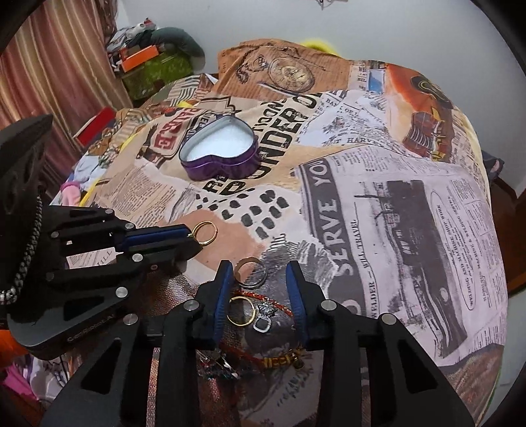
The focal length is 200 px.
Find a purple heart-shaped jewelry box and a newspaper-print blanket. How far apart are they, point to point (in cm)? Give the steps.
Purple heart-shaped jewelry box: at (223, 147), depth: about 23.7 cm
Newspaper-print blanket: at (368, 187), depth: about 16.1 cm
Offset in the image plane: about 15.2 cm
Depth offset = 23.7 - 16.1 = 7.6 cm
Straight-line distance = sqrt(offset in the image plane^2 + depth offset^2) = sqrt(15.2^2 + 7.6^2) = 17.0 cm
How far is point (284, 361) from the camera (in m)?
0.090
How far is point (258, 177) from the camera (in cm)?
22.4
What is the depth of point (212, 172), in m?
0.241
